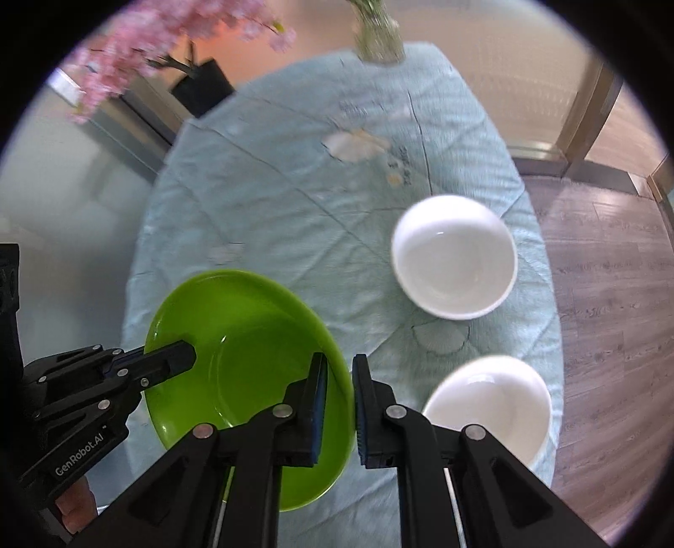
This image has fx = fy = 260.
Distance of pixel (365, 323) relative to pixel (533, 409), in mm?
175 millimetres
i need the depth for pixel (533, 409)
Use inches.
6.1 inches
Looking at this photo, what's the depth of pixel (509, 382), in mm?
168 millimetres
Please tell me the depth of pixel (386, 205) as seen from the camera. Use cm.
25.1 centimetres
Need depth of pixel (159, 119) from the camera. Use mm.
466 millimetres
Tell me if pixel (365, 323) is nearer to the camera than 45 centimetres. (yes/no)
yes
